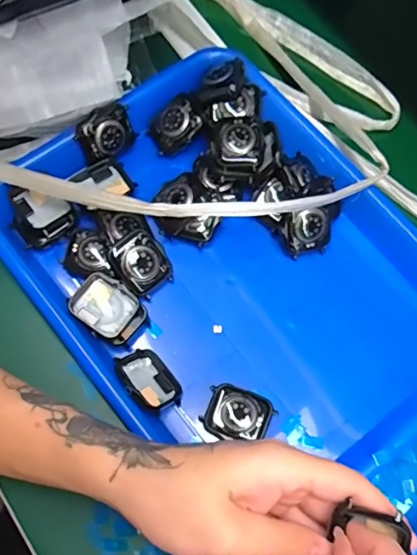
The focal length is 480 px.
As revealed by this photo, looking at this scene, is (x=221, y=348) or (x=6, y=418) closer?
(x=6, y=418)

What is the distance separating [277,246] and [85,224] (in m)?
0.148

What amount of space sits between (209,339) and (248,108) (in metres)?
0.182

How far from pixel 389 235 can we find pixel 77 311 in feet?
0.791

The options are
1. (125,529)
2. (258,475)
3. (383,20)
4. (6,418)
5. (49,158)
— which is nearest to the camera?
(258,475)

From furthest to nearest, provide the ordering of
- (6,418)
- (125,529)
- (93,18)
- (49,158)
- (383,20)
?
(383,20), (49,158), (93,18), (125,529), (6,418)

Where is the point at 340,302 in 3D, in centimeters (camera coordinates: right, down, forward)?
(10.1, 2.1, 37.2)

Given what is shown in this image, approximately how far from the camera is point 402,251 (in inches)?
14.95

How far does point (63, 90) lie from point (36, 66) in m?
0.027

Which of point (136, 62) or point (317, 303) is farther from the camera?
point (136, 62)

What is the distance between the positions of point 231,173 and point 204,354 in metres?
0.138

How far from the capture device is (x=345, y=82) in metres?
0.459

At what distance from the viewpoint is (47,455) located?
242 mm

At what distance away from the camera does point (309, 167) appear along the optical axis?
39.6 cm

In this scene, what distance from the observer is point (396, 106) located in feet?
1.453

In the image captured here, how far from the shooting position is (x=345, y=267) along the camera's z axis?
0.378 meters

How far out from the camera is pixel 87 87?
370 millimetres

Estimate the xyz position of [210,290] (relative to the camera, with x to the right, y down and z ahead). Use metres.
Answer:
(0.002, 0.012, 0.369)

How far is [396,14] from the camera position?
1289 millimetres

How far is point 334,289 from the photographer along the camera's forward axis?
37.4cm

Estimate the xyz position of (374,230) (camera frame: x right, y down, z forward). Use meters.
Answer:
(0.127, -0.033, 0.384)

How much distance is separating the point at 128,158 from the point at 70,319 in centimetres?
14.7

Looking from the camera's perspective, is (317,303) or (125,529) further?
(317,303)
